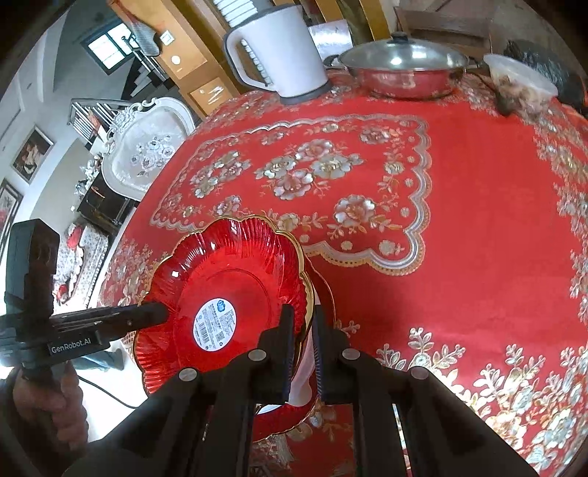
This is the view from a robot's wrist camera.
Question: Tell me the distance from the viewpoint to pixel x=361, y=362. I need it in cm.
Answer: About 7.5 cm

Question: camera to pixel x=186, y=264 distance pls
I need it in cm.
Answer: About 19.2 cm

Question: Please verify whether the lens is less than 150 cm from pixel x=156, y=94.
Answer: No

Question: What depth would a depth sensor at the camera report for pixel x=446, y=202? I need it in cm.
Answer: About 21.1 cm

